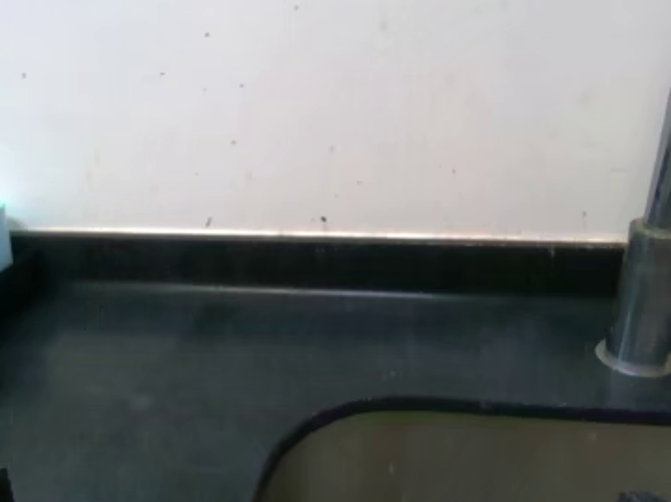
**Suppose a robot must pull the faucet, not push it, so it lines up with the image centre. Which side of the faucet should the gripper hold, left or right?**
left

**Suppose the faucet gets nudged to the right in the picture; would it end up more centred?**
no

